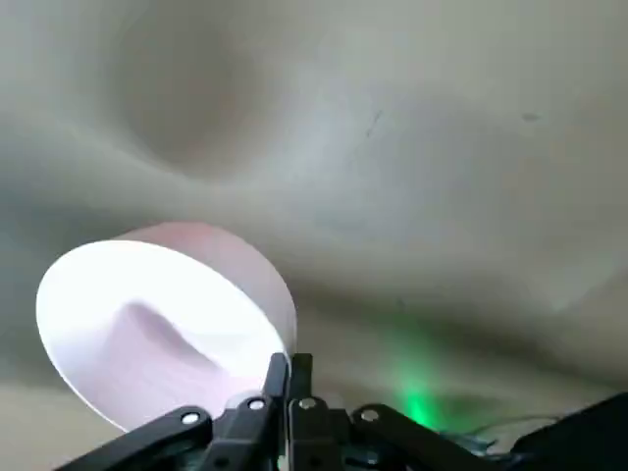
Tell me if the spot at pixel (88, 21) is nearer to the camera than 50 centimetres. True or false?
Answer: true
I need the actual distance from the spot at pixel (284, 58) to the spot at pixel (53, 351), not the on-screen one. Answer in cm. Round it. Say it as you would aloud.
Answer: eighteen centimetres
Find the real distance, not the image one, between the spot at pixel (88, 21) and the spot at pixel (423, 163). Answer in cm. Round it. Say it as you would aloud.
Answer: twenty-one centimetres
